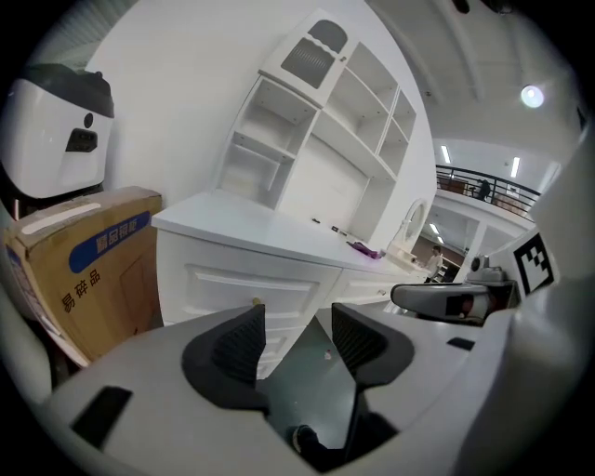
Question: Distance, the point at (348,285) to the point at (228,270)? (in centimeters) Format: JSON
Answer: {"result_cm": 32.1}

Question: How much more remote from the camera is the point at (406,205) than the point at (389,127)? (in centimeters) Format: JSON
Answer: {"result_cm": 69.2}

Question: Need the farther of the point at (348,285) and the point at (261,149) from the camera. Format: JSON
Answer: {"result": "point at (261,149)"}

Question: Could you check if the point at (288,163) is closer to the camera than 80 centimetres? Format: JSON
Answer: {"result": true}

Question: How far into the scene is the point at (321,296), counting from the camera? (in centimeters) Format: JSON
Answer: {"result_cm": 34.8}

